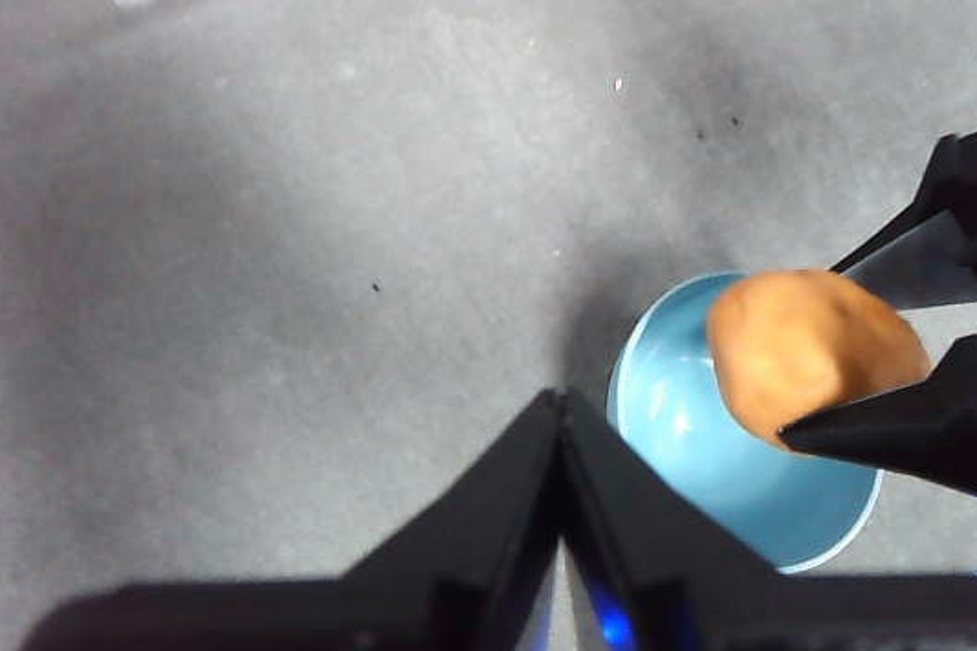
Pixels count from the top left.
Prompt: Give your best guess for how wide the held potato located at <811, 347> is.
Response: Somewhere near 6.2 cm.

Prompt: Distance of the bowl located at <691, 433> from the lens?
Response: Around 38.2 cm.

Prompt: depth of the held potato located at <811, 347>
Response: The depth is 26.8 cm.

